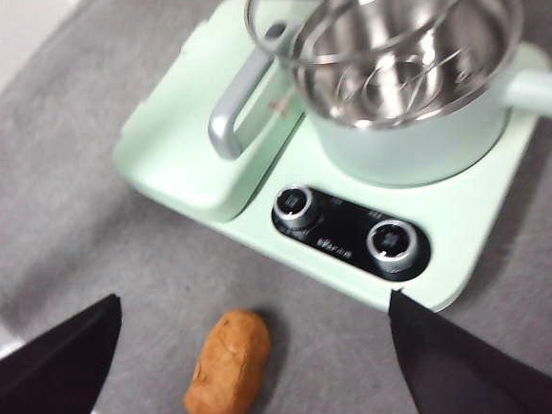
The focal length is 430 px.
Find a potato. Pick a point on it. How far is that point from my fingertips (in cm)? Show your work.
Where the fingertips would meet: pixel (257, 306), depth ≈ 12.3 cm
Potato: pixel (226, 379), depth ≈ 33.3 cm
Ahead = object depth − fingertip depth = 33.3 − 12.3 = 21.0 cm
Right of the fingertips ≈ -2.3 cm
Down from the fingertips ≈ 10.6 cm
Total distance = √(ahead² + right² + down²) = √(21.0² + (-2.3)² + 10.6²) = 23.6 cm
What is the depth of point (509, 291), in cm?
33.0
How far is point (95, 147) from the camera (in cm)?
60.8
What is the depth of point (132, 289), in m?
0.47
